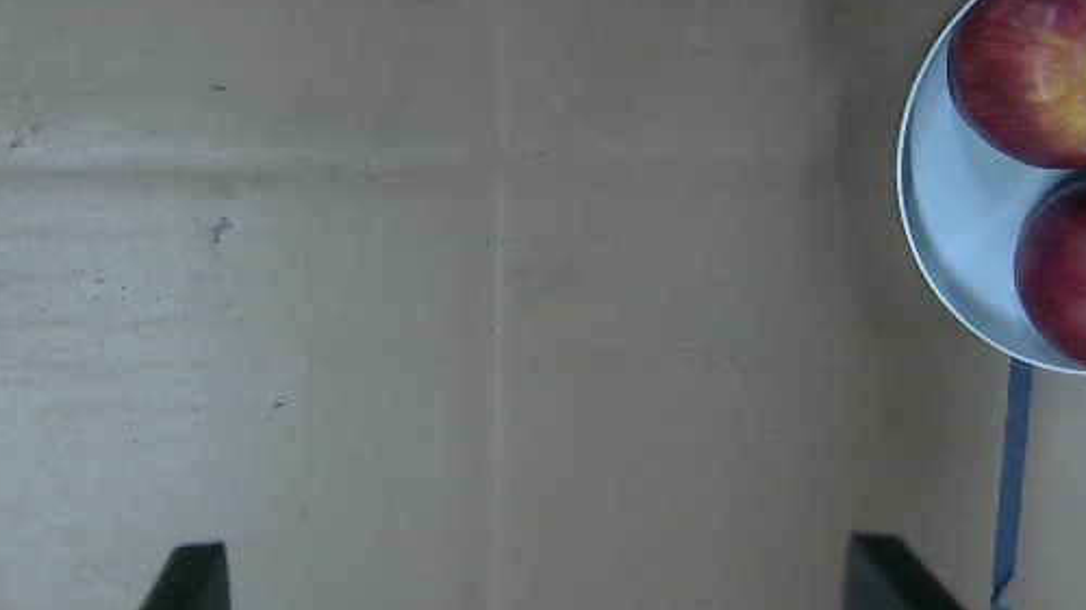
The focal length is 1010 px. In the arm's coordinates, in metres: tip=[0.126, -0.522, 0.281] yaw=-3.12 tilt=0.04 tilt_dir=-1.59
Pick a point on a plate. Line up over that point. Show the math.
Plate: at (965, 194)
Spot straight below the gripper: (489, 297)
Error right in the picture ≈ 0.201 m
Error up in the picture ≈ 0.042 m
Picture right, in the arm's axes = (cos(yaw), sin(yaw)) = (cos(-3.12), sin(-3.12)) = (-1.000, -0.022)
Picture up, in the arm's axes = (-sin(yaw), cos(yaw)) = (0.022, -1.000)
Move = error right × picture right + error up × picture up = 0.201 × (-1.000, -0.022) + 0.042 × (0.022, -1.000) = (-0.200, -0.046) m
Goal = tip + move = (0.126, -0.522) + (-0.200, -0.046) = (-0.074, -0.568) m
Length of the move = √((-0.200)² + (-0.046)²) = 0.205 m
Lined up already (within 0.02 m)? 0.205 ≥ 0.02, so no
